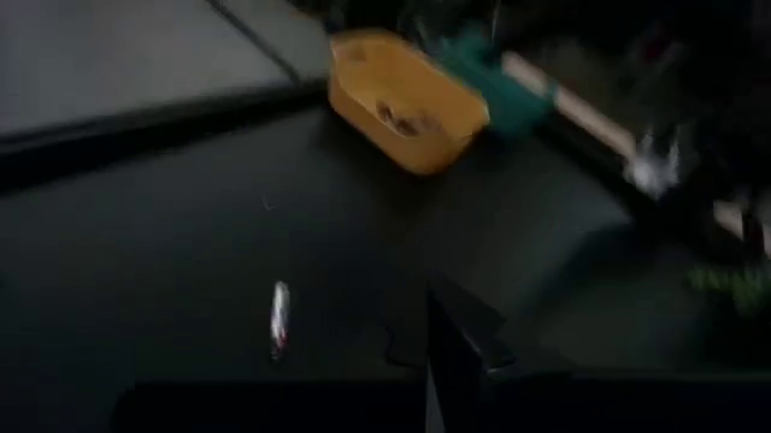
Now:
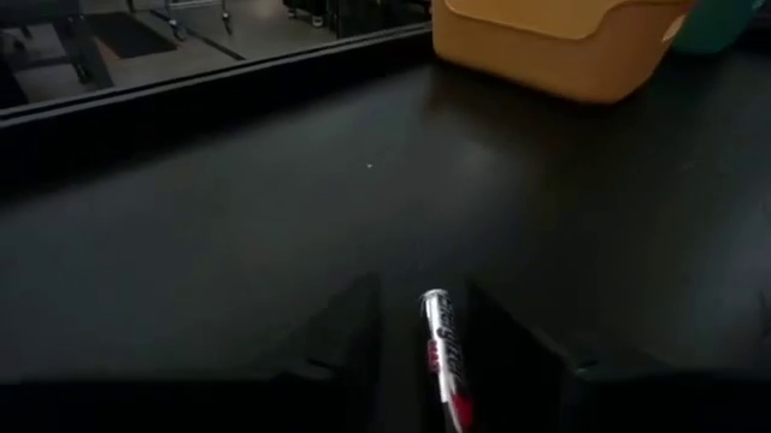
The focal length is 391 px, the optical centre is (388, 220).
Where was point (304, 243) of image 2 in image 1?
[224, 257]
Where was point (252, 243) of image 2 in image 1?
[198, 255]
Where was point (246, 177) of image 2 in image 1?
[193, 209]
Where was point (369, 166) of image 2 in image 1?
[264, 209]
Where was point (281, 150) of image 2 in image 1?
[213, 190]
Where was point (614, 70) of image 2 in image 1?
[425, 159]
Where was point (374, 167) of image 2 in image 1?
[267, 210]
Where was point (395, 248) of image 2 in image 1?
[270, 264]
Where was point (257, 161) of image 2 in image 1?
[199, 197]
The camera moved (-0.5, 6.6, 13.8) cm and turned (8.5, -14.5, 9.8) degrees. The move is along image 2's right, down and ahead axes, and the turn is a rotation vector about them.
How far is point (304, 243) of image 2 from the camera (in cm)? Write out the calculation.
In image 1: (224, 257)
Lens distortion: small
With the camera's turn undone = (224, 257) rotated by (-8.5, 14.5, -9.8) degrees = (341, 331)
Parallax in y = 331 - 243 = 88 px
Pixels from centre = 331 - 220 = 111 px
Depth = (focal length * move down - pixels from centre * move ahead) / parallax = (391 * 6.6 - 111 * 13.8) / 88 = (2580.6 - 1531.8) / 88 = 1048.8 / 88 = 11.9 cm
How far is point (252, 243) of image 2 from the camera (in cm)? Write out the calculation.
In image 1: (198, 255)
Lens distortion: small
With the camera's turn undone = (198, 255) rotated by (-8.5, 14.5, -9.8) degrees = (318, 332)
Parallax in y = 332 - 243 = 89 px
Pixels from centre = 332 - 220 = 112 px
Depth = (focal length * move down - pixels from centre * move ahead) / parallax = (391 * 6.6 - 112 * 13.8) / 89 = (2580.6 - 1545.6) / 89 = 1035 / 89 = 11.6 cm
